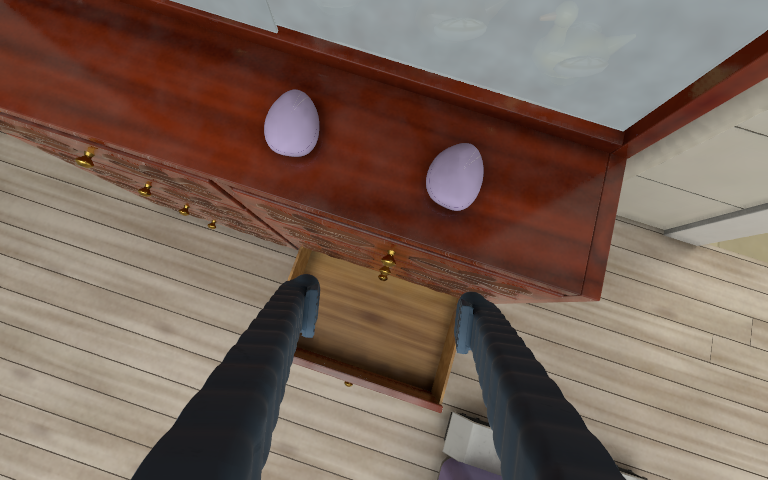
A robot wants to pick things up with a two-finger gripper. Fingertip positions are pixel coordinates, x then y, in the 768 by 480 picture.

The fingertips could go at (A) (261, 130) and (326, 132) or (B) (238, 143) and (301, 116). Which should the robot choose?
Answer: A

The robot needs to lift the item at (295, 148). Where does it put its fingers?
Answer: [[260, 129], [328, 129]]

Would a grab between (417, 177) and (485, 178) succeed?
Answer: Yes

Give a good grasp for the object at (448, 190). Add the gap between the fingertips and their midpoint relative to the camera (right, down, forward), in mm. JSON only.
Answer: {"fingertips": [[423, 163], [483, 199]], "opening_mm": 90, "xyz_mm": [89, -76, 436]}

